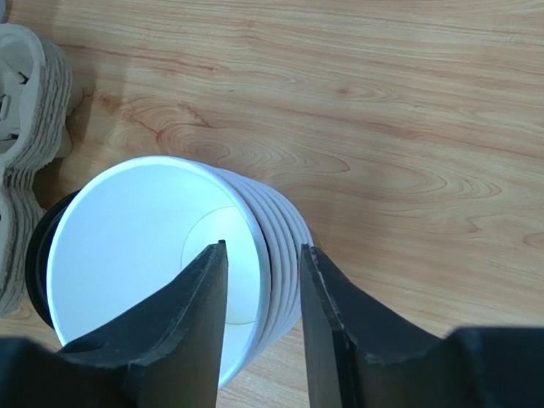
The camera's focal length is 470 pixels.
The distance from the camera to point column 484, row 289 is 28.9 cm.
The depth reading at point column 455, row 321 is 29.2 cm.
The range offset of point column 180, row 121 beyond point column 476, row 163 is 6.4 cm.
